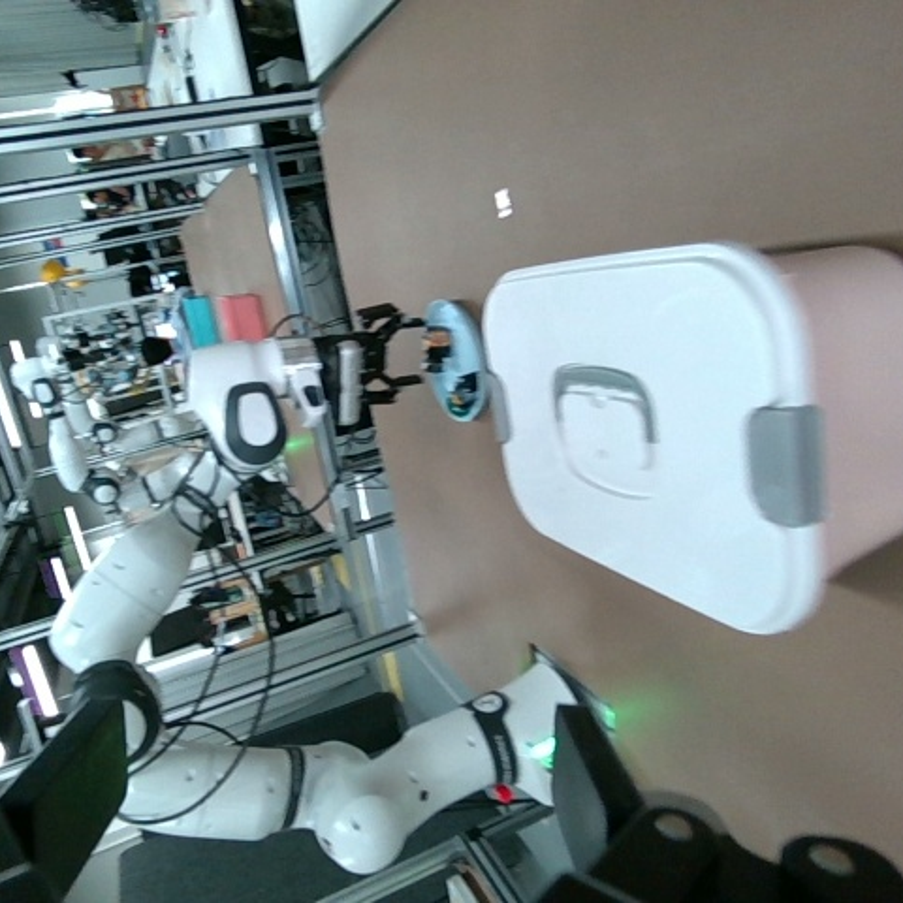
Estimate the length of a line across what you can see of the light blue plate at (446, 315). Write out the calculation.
Real span ~ 17.3 cm
Edges: (447, 302), (463, 419)
Apparent span = sqrt((463 - 447)**2 + (419 - 302)**2) = 118 px
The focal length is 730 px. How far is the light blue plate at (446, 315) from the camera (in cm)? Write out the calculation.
Depth = focal length * real span / apparent span = 730 * 17.3 / 118 = 107.0 cm
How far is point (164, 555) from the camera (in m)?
0.82
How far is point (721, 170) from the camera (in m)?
0.56
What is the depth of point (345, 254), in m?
1.49
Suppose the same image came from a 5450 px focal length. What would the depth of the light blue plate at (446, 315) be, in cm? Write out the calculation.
Depth = focal length * real span / apparent span = 5450 * 17.3 / 118 = 799.0 cm
